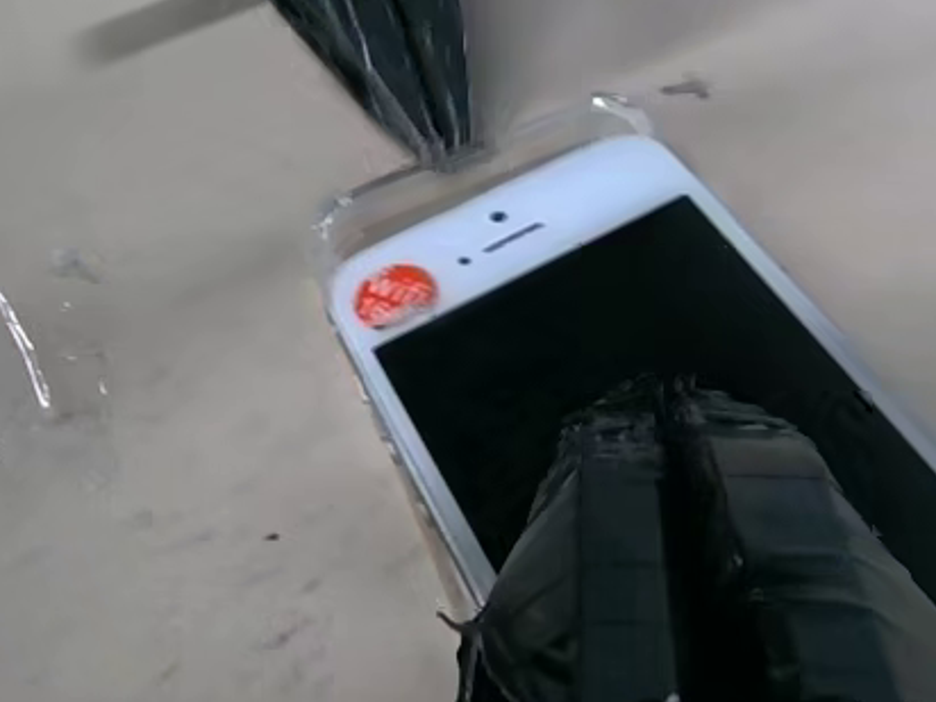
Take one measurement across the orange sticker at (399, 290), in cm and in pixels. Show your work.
Physical size ≈ 1.3 cm
Edge pixels: (355, 312), (430, 275)
Size in the image = √((430 − 355)² + (312 − 275)²) = 84 px
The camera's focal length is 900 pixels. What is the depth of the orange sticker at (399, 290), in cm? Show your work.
Depth = focal length × physical size ÷ size in the image = 900 × 1.3 ÷ 84 = 13.9 cm
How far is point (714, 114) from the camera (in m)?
0.160
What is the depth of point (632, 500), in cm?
7.1
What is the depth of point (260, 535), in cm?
12.5
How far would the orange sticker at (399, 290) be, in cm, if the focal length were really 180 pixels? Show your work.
Depth = focal length × physical size ÷ size in the image = 180 × 1.3 ÷ 84 = 2.8 cm
